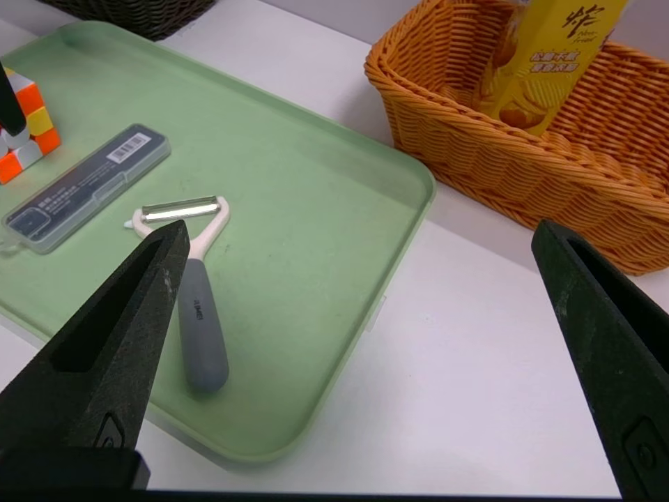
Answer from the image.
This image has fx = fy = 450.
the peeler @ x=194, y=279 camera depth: 0.269 meters
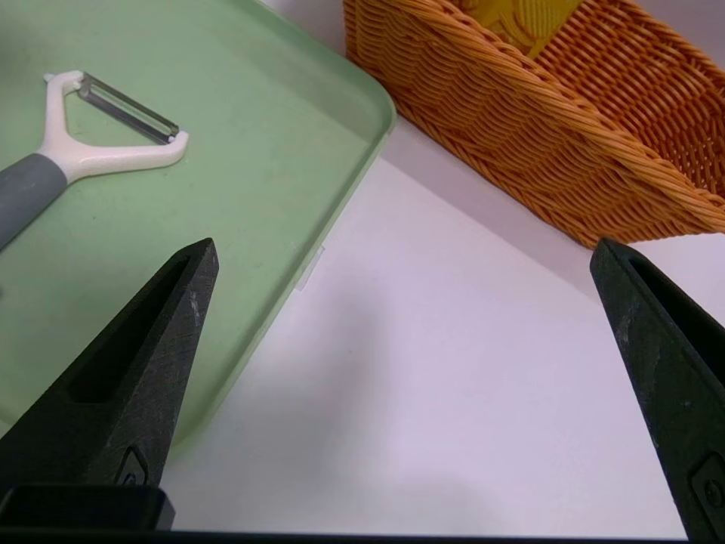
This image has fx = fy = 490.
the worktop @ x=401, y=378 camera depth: 0.230 meters
